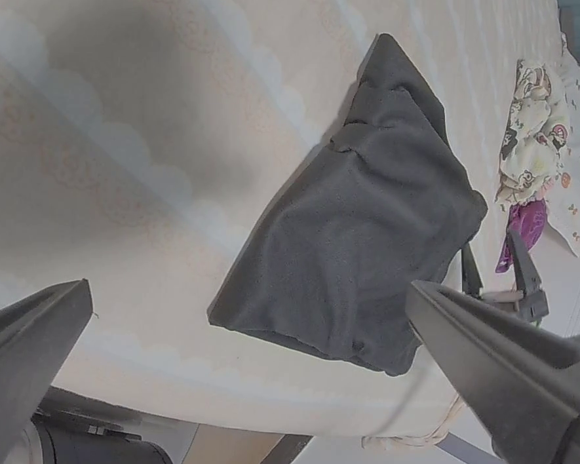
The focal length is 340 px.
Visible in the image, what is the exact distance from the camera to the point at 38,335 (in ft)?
0.225

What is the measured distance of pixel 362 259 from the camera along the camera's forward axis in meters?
0.247

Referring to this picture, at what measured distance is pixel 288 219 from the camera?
18.9 cm

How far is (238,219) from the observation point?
0.590ft

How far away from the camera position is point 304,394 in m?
0.314

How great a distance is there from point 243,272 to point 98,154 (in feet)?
0.316

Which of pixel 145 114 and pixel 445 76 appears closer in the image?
pixel 145 114

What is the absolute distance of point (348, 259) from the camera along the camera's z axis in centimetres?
23.6

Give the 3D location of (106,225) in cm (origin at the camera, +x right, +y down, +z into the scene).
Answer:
(-7.5, 0.0, 13.1)

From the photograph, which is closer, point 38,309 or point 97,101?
point 38,309

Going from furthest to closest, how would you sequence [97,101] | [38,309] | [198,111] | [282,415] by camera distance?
1. [282,415]
2. [198,111]
3. [97,101]
4. [38,309]

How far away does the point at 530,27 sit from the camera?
0.577 m

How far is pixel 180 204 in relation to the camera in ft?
0.498

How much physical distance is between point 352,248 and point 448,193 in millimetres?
127

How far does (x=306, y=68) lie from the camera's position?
0.173 metres

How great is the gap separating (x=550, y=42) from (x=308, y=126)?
1.114 meters

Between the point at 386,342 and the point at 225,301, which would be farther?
the point at 386,342

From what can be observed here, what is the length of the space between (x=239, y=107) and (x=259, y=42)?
0.111 ft

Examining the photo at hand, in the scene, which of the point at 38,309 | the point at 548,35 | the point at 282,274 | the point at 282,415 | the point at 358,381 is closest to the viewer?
the point at 38,309

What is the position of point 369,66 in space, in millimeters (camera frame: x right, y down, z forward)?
(53, -101, 196)

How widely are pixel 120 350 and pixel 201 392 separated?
7.4cm

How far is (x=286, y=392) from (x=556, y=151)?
594 mm

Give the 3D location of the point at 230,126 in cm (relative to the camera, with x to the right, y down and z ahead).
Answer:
(-2.8, -4.9, 15.4)
